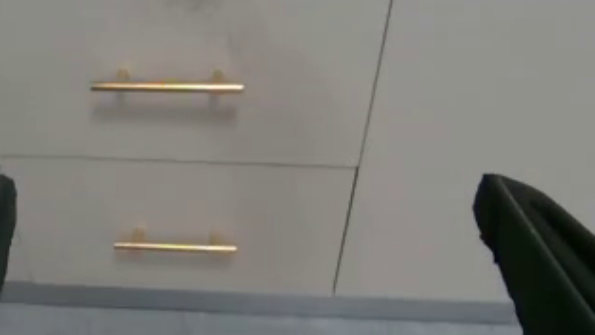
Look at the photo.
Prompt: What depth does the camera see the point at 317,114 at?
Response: 26.5in, roughly.

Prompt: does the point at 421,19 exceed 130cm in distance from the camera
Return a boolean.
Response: False

